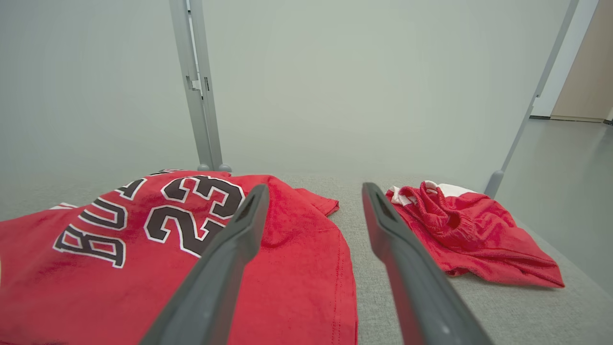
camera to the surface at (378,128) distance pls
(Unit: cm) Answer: 73.2 cm
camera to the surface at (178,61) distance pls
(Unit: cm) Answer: 62.5 cm
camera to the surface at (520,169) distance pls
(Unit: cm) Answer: 182.3 cm
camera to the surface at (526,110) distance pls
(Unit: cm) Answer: 72.4 cm
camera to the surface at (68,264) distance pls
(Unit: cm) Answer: 20.7 cm
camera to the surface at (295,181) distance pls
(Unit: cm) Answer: 42.2 cm
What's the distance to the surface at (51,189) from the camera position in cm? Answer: 36.2 cm
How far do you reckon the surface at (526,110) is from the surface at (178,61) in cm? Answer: 105.2 cm
